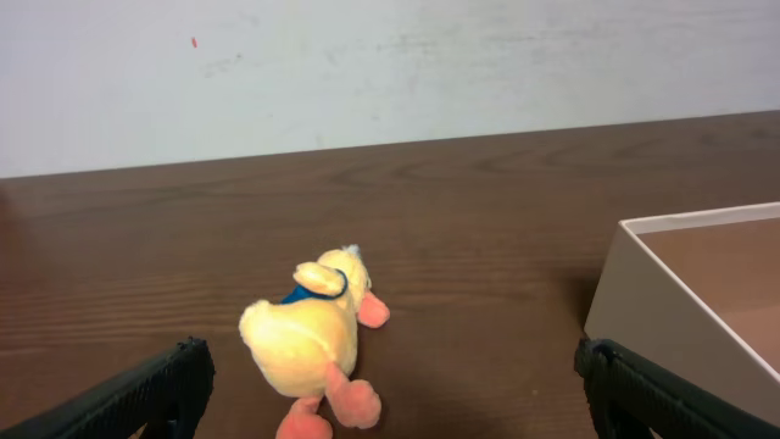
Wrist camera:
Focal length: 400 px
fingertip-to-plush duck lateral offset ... left by 6 centimetres
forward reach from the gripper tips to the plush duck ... 12 centimetres
